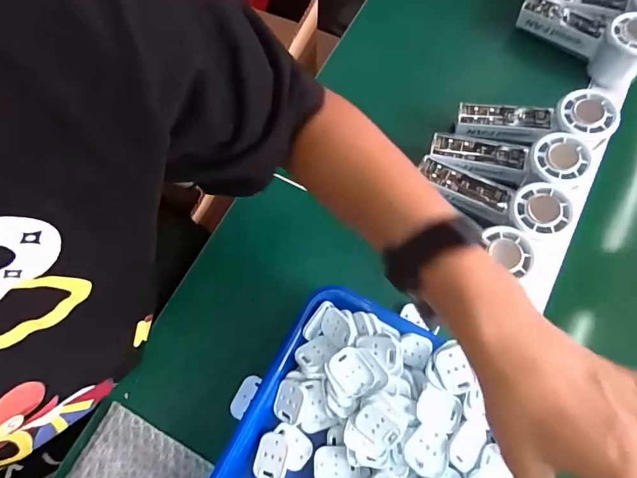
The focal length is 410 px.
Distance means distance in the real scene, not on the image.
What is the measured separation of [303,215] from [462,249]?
23.9 centimetres

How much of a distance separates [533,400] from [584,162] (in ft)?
0.889

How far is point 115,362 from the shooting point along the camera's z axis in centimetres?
38.5

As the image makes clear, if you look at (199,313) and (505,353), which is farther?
(199,313)

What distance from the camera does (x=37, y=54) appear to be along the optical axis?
16.5cm

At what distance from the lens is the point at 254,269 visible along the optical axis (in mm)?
462

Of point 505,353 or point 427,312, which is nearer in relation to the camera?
point 505,353

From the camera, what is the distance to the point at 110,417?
38.9 centimetres

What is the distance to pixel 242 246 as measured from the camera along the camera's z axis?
18.23 inches

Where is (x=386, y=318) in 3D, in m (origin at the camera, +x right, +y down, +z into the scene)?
(0.064, 0.074, 0.379)

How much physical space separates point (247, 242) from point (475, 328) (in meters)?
0.294

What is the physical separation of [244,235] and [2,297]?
0.793 ft

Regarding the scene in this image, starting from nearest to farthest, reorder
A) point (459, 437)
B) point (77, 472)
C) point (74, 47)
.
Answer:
point (74, 47) → point (459, 437) → point (77, 472)

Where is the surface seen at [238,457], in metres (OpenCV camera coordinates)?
(-0.071, 0.195, 0.371)

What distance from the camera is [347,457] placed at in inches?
14.16

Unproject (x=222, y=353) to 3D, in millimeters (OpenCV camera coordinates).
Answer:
(-101, 122, 443)

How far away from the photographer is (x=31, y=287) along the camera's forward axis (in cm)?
25.5

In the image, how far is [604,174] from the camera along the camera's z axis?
1.354 m

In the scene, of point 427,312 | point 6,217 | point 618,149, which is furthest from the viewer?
point 618,149

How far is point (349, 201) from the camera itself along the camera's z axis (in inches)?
11.48

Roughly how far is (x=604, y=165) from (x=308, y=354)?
1.422 m

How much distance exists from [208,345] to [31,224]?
0.259 meters

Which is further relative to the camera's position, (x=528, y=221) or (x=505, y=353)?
(x=528, y=221)
